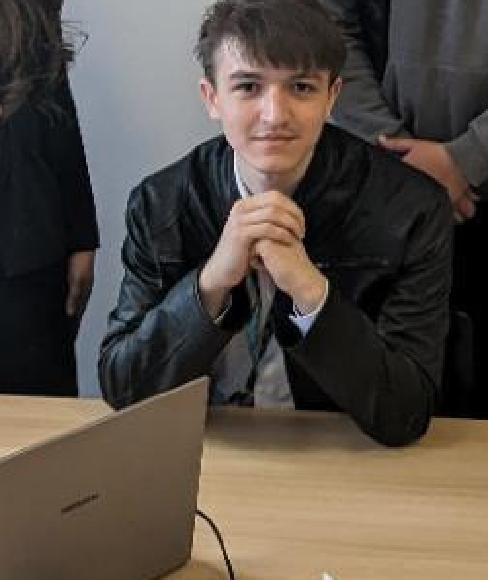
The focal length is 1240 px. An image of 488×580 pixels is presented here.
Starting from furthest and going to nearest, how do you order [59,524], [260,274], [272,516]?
[260,274] > [272,516] > [59,524]

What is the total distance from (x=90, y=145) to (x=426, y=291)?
0.96 metres

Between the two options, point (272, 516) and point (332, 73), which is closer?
point (272, 516)

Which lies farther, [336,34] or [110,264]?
[110,264]

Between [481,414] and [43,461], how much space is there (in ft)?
4.32

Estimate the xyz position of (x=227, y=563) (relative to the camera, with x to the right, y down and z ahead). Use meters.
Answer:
(-0.02, 0.28, 1.30)

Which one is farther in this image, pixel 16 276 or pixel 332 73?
pixel 16 276

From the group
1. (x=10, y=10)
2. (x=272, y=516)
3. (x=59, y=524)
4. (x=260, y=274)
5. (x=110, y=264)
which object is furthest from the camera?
(x=110, y=264)

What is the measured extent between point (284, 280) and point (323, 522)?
11.7 inches

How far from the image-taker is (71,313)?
2208 mm

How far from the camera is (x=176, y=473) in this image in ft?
4.02

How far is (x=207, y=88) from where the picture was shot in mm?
1664

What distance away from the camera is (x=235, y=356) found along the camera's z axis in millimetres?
1704

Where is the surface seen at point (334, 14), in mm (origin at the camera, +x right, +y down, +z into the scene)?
(154, -467, 2073)

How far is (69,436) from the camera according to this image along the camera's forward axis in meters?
1.08

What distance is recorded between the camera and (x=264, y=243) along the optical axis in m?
1.50

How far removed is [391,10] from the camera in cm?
203

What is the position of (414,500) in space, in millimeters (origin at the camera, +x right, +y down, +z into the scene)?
(191, 235, 1419)

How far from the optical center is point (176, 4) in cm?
229

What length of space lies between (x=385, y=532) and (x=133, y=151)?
1227mm

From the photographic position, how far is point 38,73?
205 cm

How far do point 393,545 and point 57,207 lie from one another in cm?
101

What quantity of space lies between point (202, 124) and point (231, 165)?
2.29 ft
